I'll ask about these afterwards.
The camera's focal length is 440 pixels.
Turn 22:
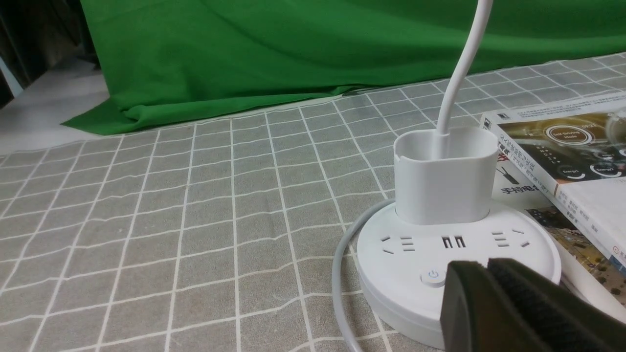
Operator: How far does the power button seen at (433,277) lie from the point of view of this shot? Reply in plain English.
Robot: I'd say 27.8 centimetres.
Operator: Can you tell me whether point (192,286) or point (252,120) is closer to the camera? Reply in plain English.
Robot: Should be point (192,286).
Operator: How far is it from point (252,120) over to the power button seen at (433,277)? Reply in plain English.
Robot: Straight line: 37.9 centimetres.
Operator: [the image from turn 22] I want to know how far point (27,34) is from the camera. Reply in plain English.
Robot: I'd say 106.1 centimetres.
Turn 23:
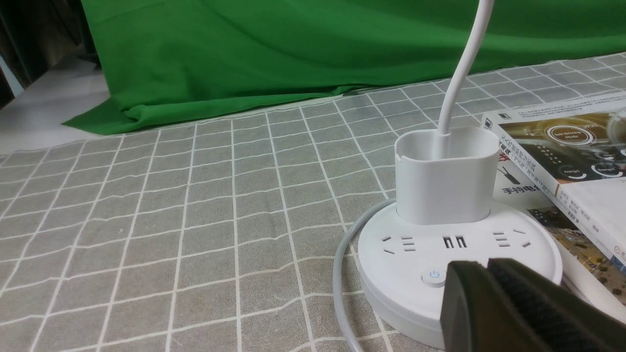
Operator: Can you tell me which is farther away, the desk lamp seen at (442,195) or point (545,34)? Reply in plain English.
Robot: The more distant is point (545,34).
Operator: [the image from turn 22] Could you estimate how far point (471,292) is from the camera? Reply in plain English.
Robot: Somewhere near 9.8 centimetres.
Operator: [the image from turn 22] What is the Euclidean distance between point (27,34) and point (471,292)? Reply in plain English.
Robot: approx 126.3 centimetres
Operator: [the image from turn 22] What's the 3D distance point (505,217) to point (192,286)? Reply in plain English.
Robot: ~24.0 centimetres
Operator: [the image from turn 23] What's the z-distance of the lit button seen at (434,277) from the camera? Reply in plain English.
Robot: About 27.7 centimetres from the camera.
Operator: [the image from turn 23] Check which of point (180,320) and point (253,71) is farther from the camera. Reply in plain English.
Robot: Point (253,71) is deeper.
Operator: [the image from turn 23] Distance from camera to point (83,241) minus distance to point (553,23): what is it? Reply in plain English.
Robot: -21.9 centimetres.
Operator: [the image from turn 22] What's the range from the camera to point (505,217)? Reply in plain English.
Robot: The camera is 32.3 centimetres from point (505,217).
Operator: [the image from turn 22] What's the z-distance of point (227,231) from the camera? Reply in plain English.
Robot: It's roughly 39.1 centimetres from the lens.
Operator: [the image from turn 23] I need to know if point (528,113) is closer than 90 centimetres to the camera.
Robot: Yes
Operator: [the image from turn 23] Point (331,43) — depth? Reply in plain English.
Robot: 60.7 centimetres from the camera.
